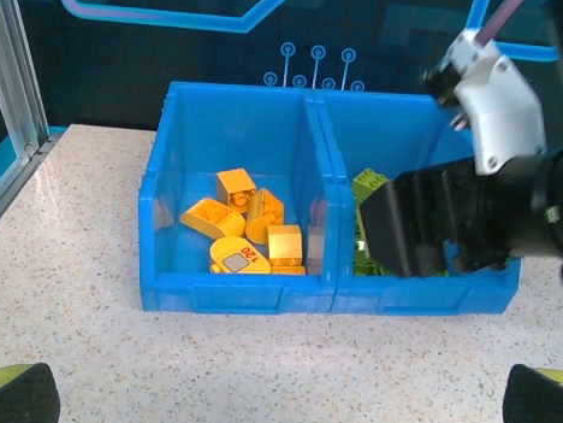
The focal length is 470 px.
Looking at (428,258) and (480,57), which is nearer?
(480,57)

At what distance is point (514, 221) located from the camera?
24.7 centimetres

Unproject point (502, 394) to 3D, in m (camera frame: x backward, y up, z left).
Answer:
(-0.372, -0.146, -0.176)

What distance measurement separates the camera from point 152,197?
34.6 cm

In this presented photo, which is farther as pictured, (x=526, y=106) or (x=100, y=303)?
(x=100, y=303)

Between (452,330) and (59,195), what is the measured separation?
16.92 inches

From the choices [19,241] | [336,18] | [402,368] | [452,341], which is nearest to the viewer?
[402,368]

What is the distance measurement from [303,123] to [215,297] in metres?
0.213

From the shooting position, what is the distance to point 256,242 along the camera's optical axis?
0.463 metres

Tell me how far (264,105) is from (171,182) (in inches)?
5.44

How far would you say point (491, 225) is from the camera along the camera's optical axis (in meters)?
0.261

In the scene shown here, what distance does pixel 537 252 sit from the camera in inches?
9.71

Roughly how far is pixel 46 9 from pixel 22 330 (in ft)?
1.271

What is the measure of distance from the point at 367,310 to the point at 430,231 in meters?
0.138

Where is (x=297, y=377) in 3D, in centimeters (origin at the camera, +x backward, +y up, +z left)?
(-36.8, -13.1, -1.3)

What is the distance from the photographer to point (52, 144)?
2.035 feet

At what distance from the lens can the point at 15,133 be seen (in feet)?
1.995

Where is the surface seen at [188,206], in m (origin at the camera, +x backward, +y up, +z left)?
(-0.510, 0.005, 0.102)

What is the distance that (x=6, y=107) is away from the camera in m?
0.587

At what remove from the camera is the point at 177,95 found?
479 mm

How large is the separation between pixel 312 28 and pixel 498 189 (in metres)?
0.373

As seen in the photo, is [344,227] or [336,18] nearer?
[344,227]

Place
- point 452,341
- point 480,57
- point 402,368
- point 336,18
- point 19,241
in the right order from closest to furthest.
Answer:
point 480,57 < point 402,368 < point 452,341 < point 19,241 < point 336,18
